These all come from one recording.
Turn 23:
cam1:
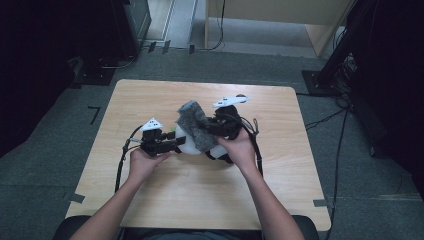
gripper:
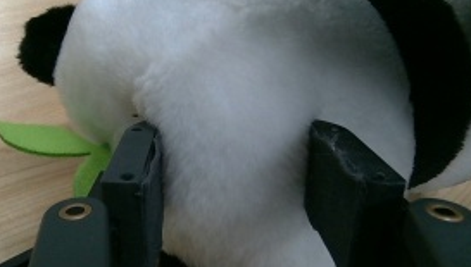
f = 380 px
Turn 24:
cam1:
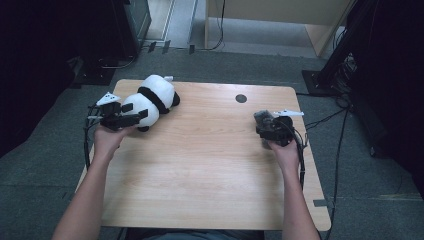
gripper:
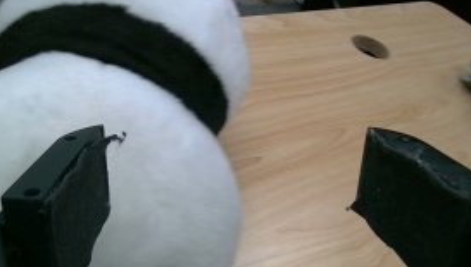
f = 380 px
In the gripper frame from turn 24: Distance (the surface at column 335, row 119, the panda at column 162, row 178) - 9.7 in
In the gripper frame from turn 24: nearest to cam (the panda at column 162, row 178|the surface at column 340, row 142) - The panda at column 162, row 178
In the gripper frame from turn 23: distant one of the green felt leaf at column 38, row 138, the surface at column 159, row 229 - The green felt leaf at column 38, row 138
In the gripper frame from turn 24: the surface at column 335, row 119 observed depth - 13.9 in
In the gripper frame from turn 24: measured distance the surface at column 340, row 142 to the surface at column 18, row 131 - 10.6 in
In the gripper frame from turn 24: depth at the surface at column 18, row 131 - 4.7 in
